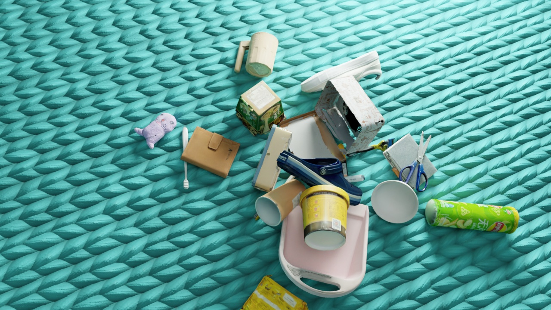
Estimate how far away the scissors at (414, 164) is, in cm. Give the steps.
Edge pixels: (431, 136), (404, 183)
True size across the view ≈ 14.7 cm
Size in the image = √((431 - 404)² + (183 - 136)²) = 54 px
Focal length ≈ 390 px
Depth = focal length · true size / size in the image = 390 · 14.7 / 54 = 106.2 cm
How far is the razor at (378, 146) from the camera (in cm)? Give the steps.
Edge pixels: (348, 156), (394, 138)
True size across the view ≈ 13.8 cm
Size in the image = √((394 - 348)² + (156 - 138)²) = 49 px
Depth = focal length · true size / size in the image = 390 · 13.8 / 49 = 109.8 cm
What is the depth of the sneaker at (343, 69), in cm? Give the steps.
Edge pixels: (301, 83), (380, 66)
True size across the view ≈ 23.6 cm
Size in the image = √((380 - 301)² + (83 - 66)²) = 81 px
Depth = focal length · true size / size in the image = 390 · 23.6 / 81 = 113.6 cm
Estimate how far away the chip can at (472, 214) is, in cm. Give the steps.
Edge pixels: (425, 211), (518, 220)
True size across the view ≈ 24.4 cm
Size in the image = √((518 - 425)² + (220 - 211)²) = 93 px
Depth = focal length · true size / size in the image = 390 · 24.4 / 93 = 102.3 cm
